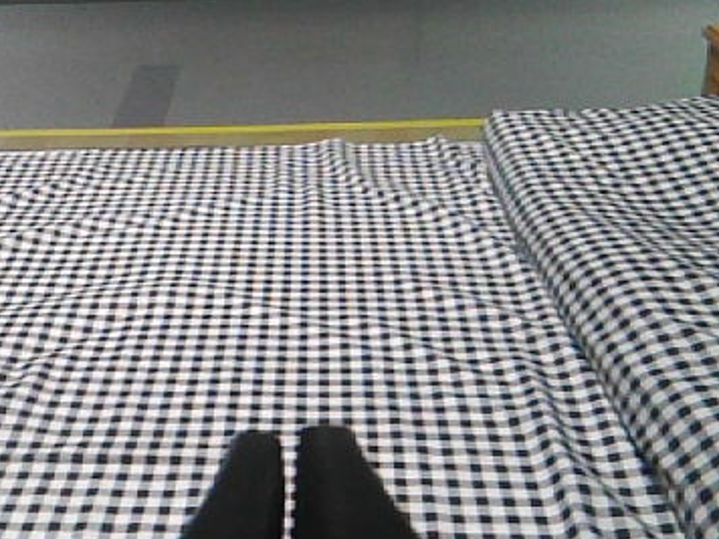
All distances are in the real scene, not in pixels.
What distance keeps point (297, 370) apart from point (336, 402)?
0.209 ft

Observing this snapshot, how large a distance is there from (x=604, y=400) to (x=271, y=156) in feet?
2.392

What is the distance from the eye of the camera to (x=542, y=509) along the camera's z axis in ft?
2.563

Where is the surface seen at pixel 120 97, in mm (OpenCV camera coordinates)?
(-831, -597, 3423)

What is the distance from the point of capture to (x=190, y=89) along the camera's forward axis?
11.503 feet

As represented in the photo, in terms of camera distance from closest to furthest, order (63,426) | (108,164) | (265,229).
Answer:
(63,426) → (265,229) → (108,164)

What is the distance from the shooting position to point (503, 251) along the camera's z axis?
3.874ft

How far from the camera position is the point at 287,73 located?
364.3 cm

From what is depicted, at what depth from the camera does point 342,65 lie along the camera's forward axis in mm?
3740

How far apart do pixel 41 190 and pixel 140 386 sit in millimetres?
532

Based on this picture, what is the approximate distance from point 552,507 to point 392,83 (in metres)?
2.863

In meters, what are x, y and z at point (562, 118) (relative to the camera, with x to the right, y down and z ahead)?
(0.279, -0.210, 1.407)

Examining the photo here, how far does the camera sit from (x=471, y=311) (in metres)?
1.056

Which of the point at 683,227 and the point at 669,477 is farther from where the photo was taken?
the point at 683,227

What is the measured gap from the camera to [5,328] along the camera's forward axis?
1.025m

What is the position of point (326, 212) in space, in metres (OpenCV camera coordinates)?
(-0.043, -0.072, 1.285)

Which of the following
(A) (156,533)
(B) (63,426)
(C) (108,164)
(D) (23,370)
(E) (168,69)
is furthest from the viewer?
(E) (168,69)

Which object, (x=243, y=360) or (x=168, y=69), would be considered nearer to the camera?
(x=243, y=360)

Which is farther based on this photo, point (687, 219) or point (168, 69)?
point (168, 69)

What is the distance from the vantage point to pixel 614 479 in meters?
0.813

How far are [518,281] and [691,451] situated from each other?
37.4 centimetres

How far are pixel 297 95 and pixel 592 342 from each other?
2593mm

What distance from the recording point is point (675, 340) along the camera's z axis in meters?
0.876
